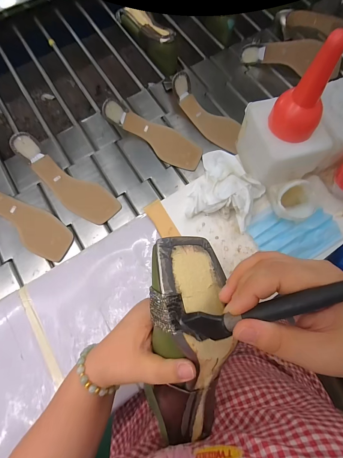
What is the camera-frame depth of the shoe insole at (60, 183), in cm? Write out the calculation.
Edges: (9, 143), (112, 217)
Real span across the line of sight ≈ 26.3 cm
Span in the image = √((112 - 9)² + (217 - 143)²) = 127 px
Focal length ≈ 240 px
Distance = focal length · real span / span in the image = 240 · 26.3 / 127 = 49.7 cm
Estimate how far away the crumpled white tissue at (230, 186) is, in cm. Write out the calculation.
Edges: (216, 150), (192, 217)
Real span across the line of sight ≈ 13.0 cm
Span in the image = √((216 - 192)² + (217 - 150)²) = 71 px
Distance = focal length · real span / span in the image = 240 · 13.0 / 71 = 43.9 cm
